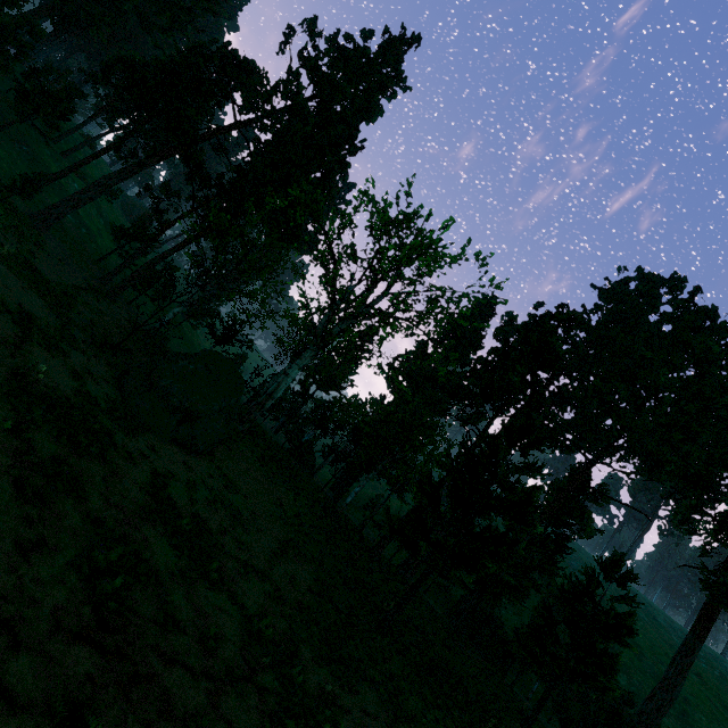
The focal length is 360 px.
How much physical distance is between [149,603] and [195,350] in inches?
2245

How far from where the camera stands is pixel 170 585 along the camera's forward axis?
9305 millimetres

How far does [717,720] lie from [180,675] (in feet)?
261

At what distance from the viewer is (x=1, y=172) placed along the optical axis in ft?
99.1

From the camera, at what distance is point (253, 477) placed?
2145cm

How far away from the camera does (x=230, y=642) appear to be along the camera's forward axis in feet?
30.8

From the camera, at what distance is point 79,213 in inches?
1649

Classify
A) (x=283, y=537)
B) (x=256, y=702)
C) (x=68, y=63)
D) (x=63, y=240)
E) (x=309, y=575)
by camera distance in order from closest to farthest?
(x=256, y=702) < (x=309, y=575) < (x=283, y=537) < (x=63, y=240) < (x=68, y=63)

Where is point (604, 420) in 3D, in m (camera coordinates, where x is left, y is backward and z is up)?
(-28.36, -42.91, -6.64)

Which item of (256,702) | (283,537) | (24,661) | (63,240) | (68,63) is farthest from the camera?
(68,63)

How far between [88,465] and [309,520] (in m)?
14.2

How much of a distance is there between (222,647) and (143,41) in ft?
334

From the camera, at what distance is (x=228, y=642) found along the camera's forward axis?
9312 mm

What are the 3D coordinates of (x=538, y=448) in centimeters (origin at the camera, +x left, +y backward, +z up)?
(-990, -2064, -481)

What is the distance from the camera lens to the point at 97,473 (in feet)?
33.2

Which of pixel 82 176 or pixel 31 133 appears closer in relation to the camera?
pixel 31 133

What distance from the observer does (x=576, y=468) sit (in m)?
44.7

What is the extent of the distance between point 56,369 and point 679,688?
52.0m

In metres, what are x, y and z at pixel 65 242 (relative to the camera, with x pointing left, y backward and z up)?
(28.28, -34.47, 11.47)

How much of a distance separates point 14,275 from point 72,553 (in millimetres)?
15789

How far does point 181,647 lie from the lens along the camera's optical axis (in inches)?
309

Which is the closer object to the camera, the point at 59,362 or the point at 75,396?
the point at 75,396
